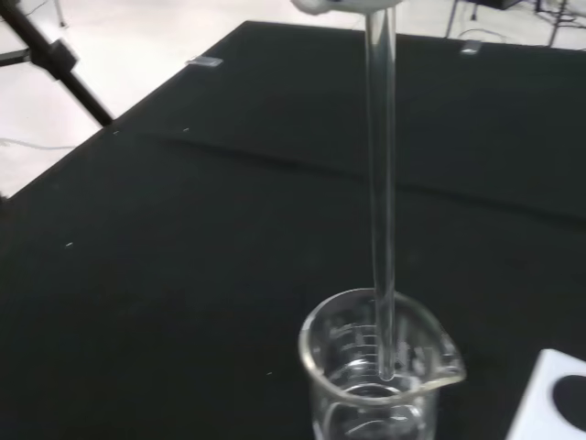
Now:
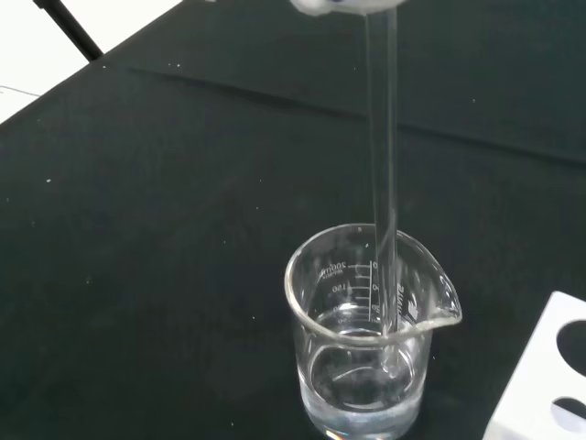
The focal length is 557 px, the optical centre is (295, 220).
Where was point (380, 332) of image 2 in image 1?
[389, 388]
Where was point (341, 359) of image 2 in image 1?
[354, 415]
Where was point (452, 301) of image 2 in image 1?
[455, 359]
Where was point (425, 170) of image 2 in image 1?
[422, 225]
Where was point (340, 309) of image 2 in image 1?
[350, 365]
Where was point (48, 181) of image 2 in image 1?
[69, 244]
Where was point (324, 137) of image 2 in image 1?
[326, 196]
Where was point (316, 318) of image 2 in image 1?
[328, 376]
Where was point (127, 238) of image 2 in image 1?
[145, 300]
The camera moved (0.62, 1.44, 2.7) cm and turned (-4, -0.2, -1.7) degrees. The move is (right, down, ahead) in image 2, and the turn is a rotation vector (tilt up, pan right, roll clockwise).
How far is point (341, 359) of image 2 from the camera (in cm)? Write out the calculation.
Match in image 1: (354, 415)
Lens distortion: small
With the camera's turn undone = (354, 415) rotated by (4, 0.2, 1.7) degrees = (350, 374)
Shift in y = 374 - 359 = 15 px
Pixels from centre = 374 - 220 = 154 px
Depth = (focal length × move down - pixels from centre × move ahead) / shift = (557 × 1.44 - 154 × 2.7) / 15 = (802.08 - 415.8) / 15 = 386.28 / 15 = 25.8 cm
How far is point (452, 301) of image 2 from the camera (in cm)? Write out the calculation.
Match in image 1: (455, 359)
Lens distortion: small
With the camera's turn undone = (455, 359) rotated by (4, 0.2, 1.7) degrees = (451, 323)
Shift in y = 323 - 301 = 22 px
Pixels from centre = 323 - 220 = 103 px
Depth = (focal length × move down - pixels from centre × move ahead) / shift = (557 × 1.44 - 103 × 2.7) / 22 = (802.08 - 278.1) / 22 = 523.98 / 22 = 23.8 cm
